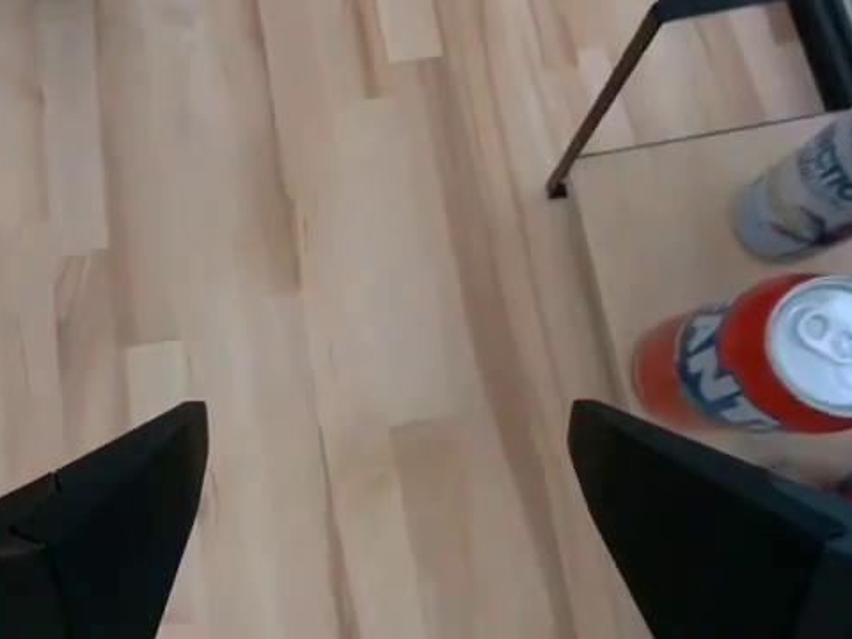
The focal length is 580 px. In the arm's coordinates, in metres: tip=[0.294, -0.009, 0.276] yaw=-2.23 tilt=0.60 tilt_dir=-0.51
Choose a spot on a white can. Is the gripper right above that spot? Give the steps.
White can: at (836, 189)
Spot straight below the gripper: (401, 447)
Error right in the image ≈ 0.207 m
Error up in the image ≈ 0.116 m
Image right, in the arm's axes = (cos(yaw), sin(yaw)) = (cos(-2.23), sin(-2.23)) = (-0.612, -0.790)
Image up, in the arm's axes = (-sin(yaw), cos(yaw)) = (0.790, -0.612)
Move = error right · image right + error up · image up = 0.207 · (-0.612, -0.790) + 0.116 · (0.790, -0.612) = (-0.035, -0.235) m
Goal = tip + move = (0.294, -0.009) + (-0.035, -0.235) = (0.259, -0.244) m
Distance to move = √((-0.035)² + (-0.235)²) = 0.238 m
Lined up (within 0.02 m)? 0.238 ≥ 0.02, so no
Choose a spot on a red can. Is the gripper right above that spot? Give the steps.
Red can: at (785, 357)
Spot straight below the gripper: (401, 447)
Error right in the image ≈ 0.146 m
Error up in the image ≈ 0.030 m
Image right, in the arm's axes = (cos(yaw), sin(yaw)) = (cos(-2.23), sin(-2.23)) = (-0.612, -0.790)
Image up, in the arm's axes = (-sin(yaw), cos(yaw)) = (0.790, -0.612)
Move = error right · image right + error up · image up = 0.146 · (-0.612, -0.790) + 0.030 · (0.790, -0.612) = (-0.066, -0.134) m
Goal = tip + move = (0.294, -0.009) + (-0.066, -0.134) = (0.228, -0.143) m
Distance to move = √((-0.066)² + (-0.134)²) = 0.149 m
Lined up (within 0.02 m)? 0.149 ≥ 0.02, so no
